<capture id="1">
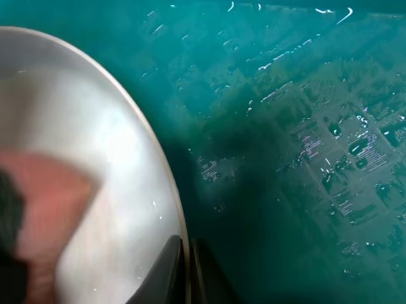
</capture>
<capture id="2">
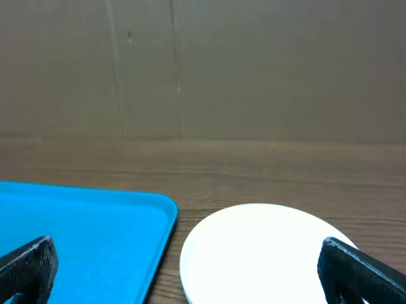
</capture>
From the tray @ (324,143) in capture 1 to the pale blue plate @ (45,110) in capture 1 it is 116mm.
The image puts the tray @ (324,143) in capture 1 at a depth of 98mm.
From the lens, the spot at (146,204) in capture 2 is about 419mm away.
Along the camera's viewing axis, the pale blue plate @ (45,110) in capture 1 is 119mm out.
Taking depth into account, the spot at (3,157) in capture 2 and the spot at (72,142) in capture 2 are 156mm apart.
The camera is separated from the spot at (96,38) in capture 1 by 120mm.
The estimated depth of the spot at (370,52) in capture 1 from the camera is 97mm.
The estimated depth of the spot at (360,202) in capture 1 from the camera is 94mm.
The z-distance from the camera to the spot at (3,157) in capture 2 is 611mm.
